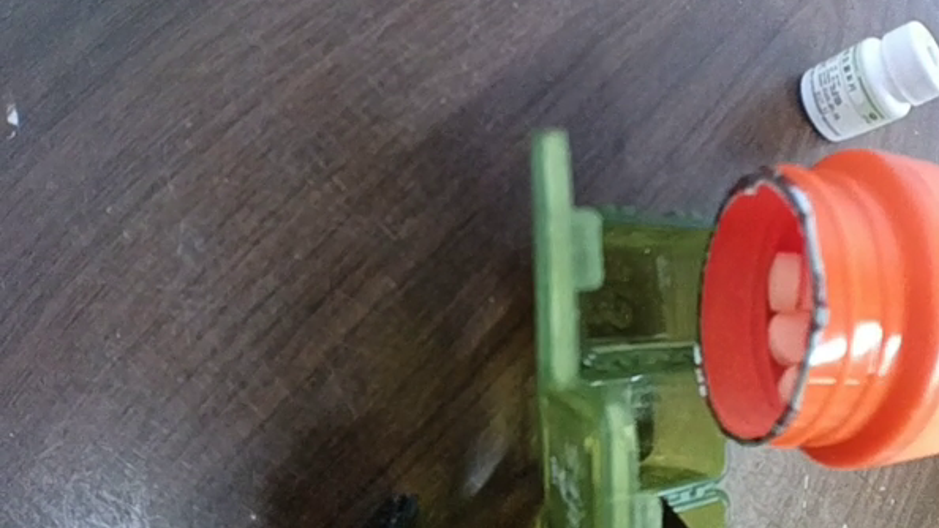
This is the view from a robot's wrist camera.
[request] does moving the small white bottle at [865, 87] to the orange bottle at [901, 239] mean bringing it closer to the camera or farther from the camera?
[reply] Closer.
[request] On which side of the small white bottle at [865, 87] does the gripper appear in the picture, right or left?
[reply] Left.
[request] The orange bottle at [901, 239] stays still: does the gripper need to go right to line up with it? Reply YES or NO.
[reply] YES.
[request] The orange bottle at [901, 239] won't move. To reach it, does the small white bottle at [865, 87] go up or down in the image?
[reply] Down.
